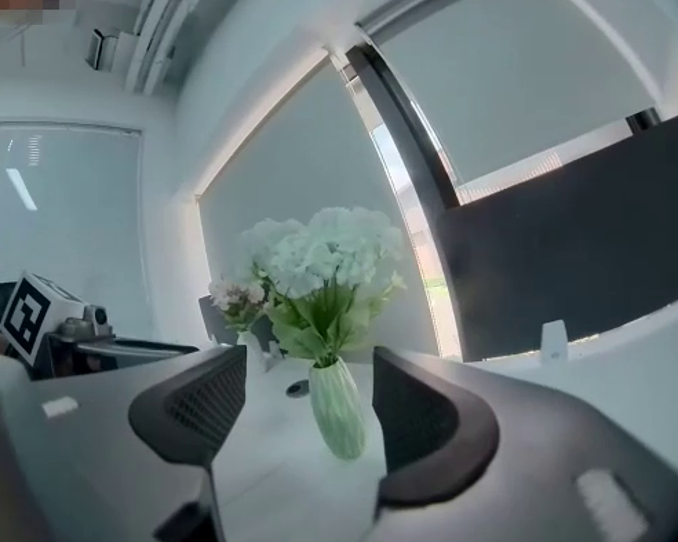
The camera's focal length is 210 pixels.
Prompt: Tell me how far into the scene the point at <296, 374> sits, measured from the camera. Report lengths in millimeters. No need to be exact.
Response: 468 mm.

Prompt: Tell me if the point at <164, 93> is farther away than the point at <281, 79>. Write 1 for yes and 0 for no.
Response: 1

Prompt: Work out how far the point at <459, 82> is from the point at <164, 93>. Report lengths in millimeters. No need to be exact.
Response: 2199 mm.

Prompt: Work out how far the point at <459, 82> is from the camera's viewpoint. Report lengths in millimeters. No need to be exact.
Response: 385 mm.

Prompt: Depth to the point at <390, 122>, please. Report lengths in millimeters. No need to be exact.
Response: 554 mm.

Prompt: Work out how far the point at <186, 137> is from the camera's viewpoint. Report lengths in millimeters. No need to be exact.
Response: 944 mm.

